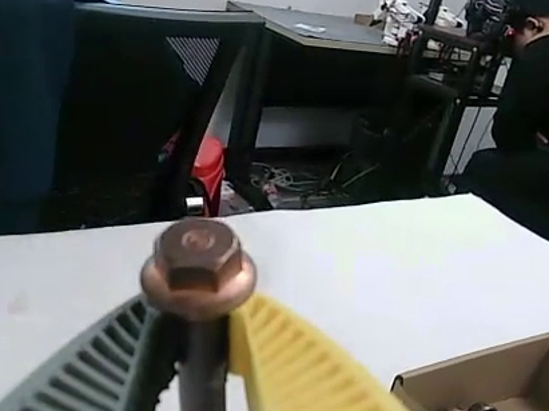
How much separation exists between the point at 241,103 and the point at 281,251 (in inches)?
80.75

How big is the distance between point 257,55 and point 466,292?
204.6 cm

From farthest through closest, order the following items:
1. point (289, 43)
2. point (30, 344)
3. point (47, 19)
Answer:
point (289, 43), point (47, 19), point (30, 344)

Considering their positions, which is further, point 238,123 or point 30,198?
point 238,123

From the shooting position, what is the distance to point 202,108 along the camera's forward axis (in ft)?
2.691

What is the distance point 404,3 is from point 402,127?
0.581 m

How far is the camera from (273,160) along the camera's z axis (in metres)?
2.970

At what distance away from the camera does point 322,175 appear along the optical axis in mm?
3072

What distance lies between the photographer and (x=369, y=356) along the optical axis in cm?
46.9

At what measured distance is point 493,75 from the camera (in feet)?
7.712

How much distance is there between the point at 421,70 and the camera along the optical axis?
100.87 inches

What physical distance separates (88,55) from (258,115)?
1.995 meters

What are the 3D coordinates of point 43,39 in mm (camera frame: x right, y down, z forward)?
(-213, -154, 538)

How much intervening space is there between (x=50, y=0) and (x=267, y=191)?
219.3 cm

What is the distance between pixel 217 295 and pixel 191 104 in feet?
2.374

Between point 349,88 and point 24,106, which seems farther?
point 349,88

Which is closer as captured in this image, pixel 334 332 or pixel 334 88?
pixel 334 332

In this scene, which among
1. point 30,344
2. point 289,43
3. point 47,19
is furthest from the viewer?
point 289,43

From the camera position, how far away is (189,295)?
0.354 feet

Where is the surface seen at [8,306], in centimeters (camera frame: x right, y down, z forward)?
(-19.6, 7.5, 43.9)

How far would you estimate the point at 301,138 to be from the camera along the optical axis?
9.830 ft

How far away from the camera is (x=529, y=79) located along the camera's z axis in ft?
6.056

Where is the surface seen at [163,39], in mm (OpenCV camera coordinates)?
(-127, -191, 678)
